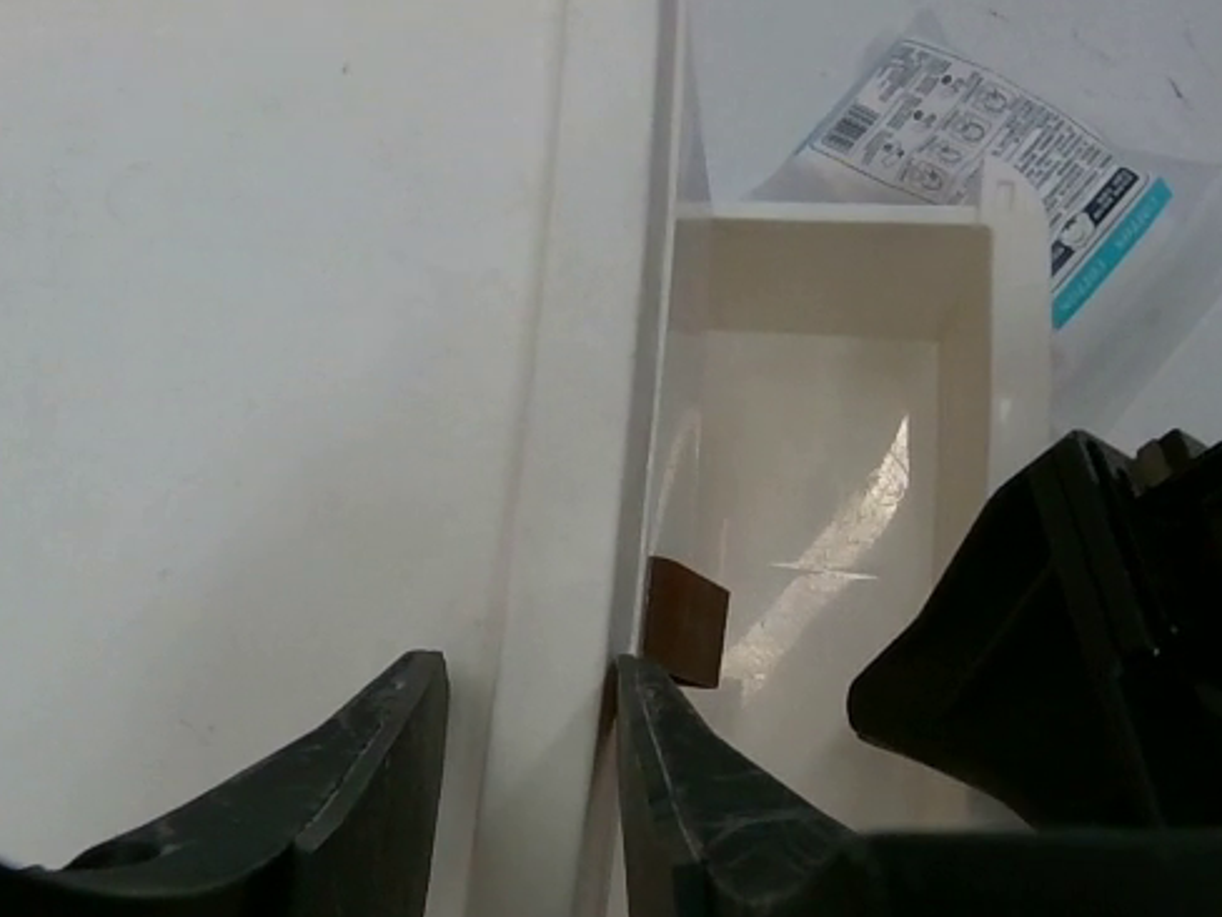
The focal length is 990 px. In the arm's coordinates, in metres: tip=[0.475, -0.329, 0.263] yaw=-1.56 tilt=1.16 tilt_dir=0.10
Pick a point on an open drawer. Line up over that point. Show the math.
Open drawer: at (810, 459)
Spot straight below the gripper: (529, 678)
Gap right in the image ≈ 0.051 m
Gap up in the image ≈ 0.092 m
Image right, in the arm's axes = (cos(yaw), sin(yaw)) = (cos(-1.56), sin(-1.56)) = (0.011, -1.000)
Image up, in the arm's axes = (-sin(yaw), cos(yaw)) = (1.000, 0.011)
Move = gap right × image right + gap up × image up = 0.051 × (0.011, -1.000) + 0.092 × (1.000, 0.011) = (0.093, -0.050) m
Target = tip + move = (0.475, -0.329) + (0.093, -0.050) = (0.568, -0.379) m
Distance to move = √(0.093² + (-0.050)²) = 0.106 m
Lined up before moving (within 0.02 m)? 0.106 ≥ 0.02, so no
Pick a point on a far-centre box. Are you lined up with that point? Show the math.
Far-centre box: at (159, 334)
Spot straight below the gripper: (529, 678)
Gap right in the image ≈ -0.071 m
Gap up in the image ≈ 0.066 m
Image right, in the arm's axes = (cos(yaw), sin(yaw)) = (cos(-1.56), sin(-1.56)) = (0.011, -1.000)
Image up, in the arm's axes = (-sin(yaw), cos(yaw)) = (1.000, 0.011)
Move = gap right × image right + gap up × image up = -0.071 × (0.011, -1.000) + 0.066 × (1.000, 0.011) = (0.065, 0.072) m
Target = tip + move = (0.475, -0.329) + (0.065, 0.072) = (0.540, -0.257) m
Distance to move = √(0.065² + 0.072²) = 0.097 m
Lined up (within 0.02 m)? 0.097 ≥ 0.02, so no
